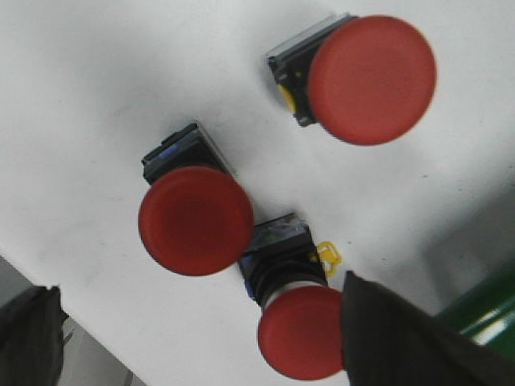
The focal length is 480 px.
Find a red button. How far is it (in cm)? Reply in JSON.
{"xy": [373, 69], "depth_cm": 14.4}
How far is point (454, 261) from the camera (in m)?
0.250
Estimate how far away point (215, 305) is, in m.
0.253
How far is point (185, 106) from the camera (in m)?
0.218
